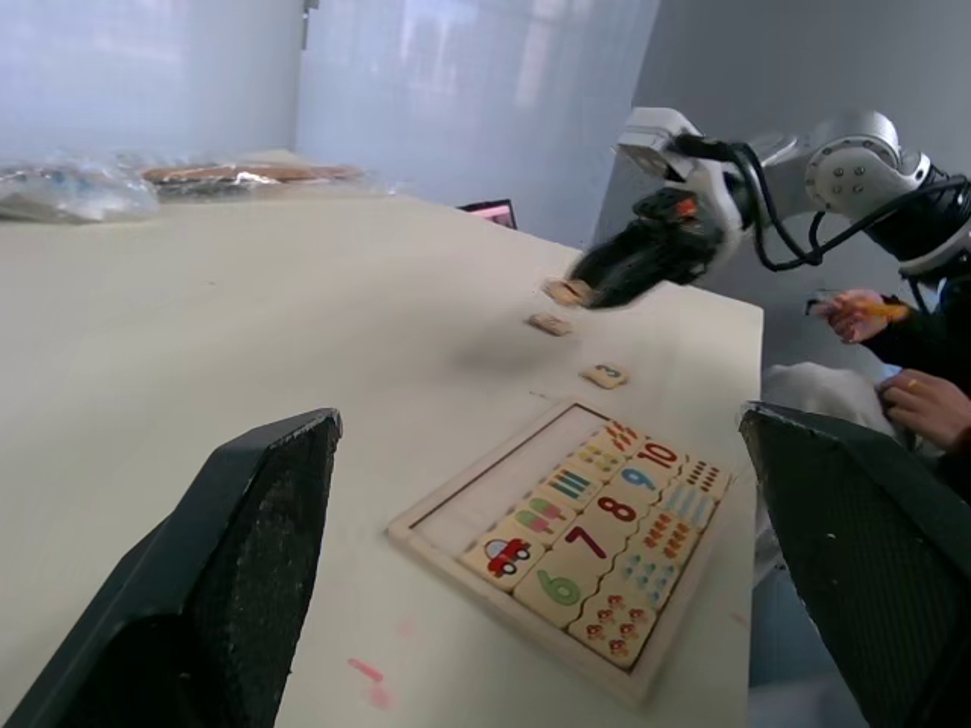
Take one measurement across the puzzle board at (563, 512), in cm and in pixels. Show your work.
Real size ≈ 12.9 cm
Endpoints: (482, 458), (691, 597)
Size in pixels = √((691 − 482)² + (597 − 458)²) = 251 px
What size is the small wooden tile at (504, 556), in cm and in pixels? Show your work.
Real size ≈ 2.7 cm
Endpoints: (484, 535), (523, 575)
Size in pixels = √((523 − 484)² + (575 − 535)²) = 56 px
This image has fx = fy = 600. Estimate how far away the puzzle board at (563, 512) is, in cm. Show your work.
Distance = focal length × real size / size in pixels = 600 × 12.9 / 251 = 30.8 cm
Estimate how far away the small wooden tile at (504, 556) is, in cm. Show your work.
Distance = focal length × real size / size in pixels = 600 × 2.7 / 56 = 28.9 cm
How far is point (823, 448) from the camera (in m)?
0.081
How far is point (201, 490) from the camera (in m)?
0.068
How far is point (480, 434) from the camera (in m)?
0.373
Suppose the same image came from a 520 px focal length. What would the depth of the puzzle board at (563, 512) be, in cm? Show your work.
Distance = focal length × real size / size in pixels = 520 × 12.9 / 251 = 26.7 cm
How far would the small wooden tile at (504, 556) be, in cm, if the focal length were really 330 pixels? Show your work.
Distance = focal length × real size / size in pixels = 330 × 2.7 / 56 = 15.9 cm
